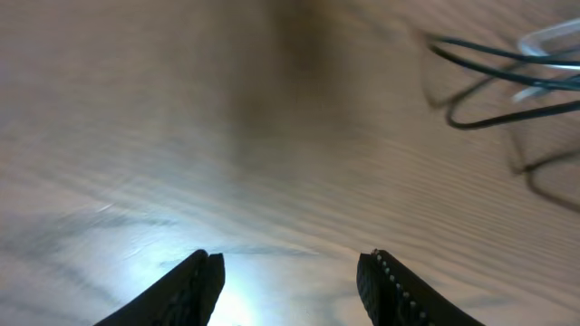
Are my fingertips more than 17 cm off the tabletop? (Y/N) N
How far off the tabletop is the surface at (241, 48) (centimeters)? 0.0 cm
